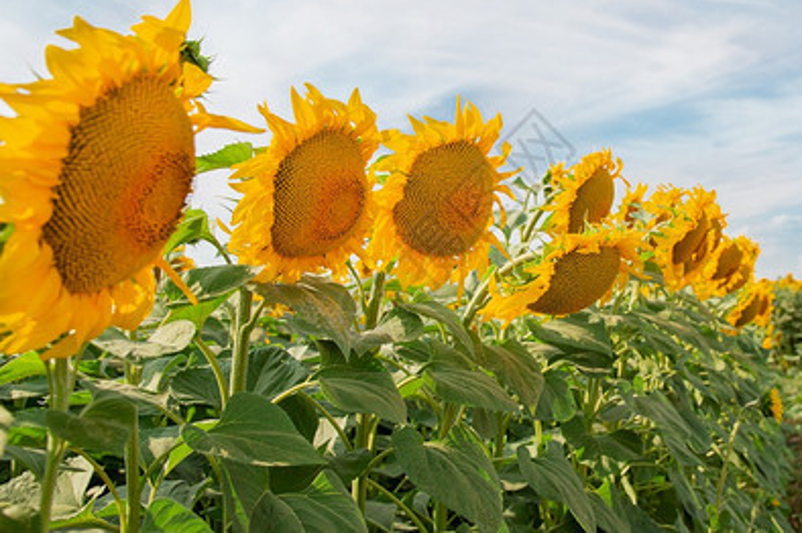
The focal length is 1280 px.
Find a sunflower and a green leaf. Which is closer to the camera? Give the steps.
Sunflower: pixel (308, 190), depth ~ 148.6 cm
Green leaf: pixel (253, 436), depth ~ 129.8 cm
Depths: 129.8 < 148.6
Closer: green leaf
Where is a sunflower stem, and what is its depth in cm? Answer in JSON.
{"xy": [243, 340], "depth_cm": 147.2}
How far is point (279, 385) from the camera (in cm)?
158.7
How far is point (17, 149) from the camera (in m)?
1.11
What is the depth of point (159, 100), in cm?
119.2
